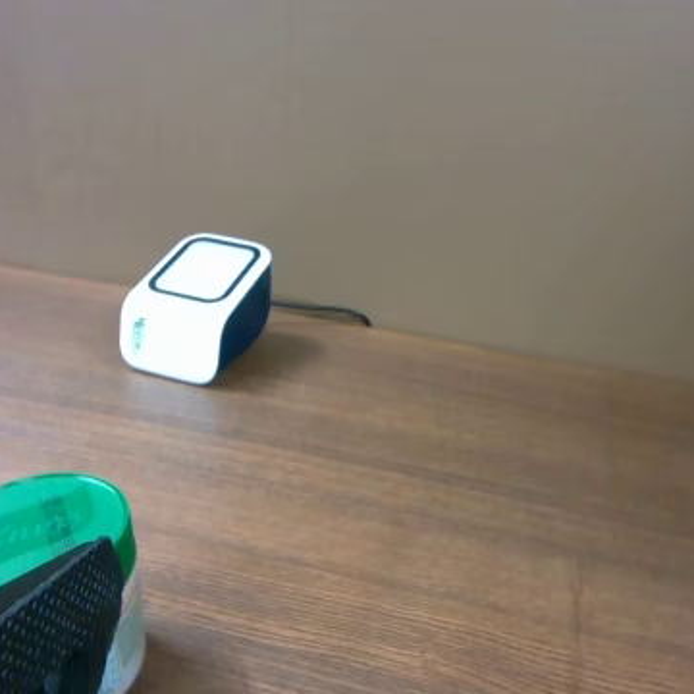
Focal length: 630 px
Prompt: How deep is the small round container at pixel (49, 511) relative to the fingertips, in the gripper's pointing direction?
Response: About 12 cm along the axis.

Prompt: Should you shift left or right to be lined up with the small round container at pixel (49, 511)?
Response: Easy: left.

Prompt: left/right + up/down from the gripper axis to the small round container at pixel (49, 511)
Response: It's 14 cm to the left and 9 cm down.

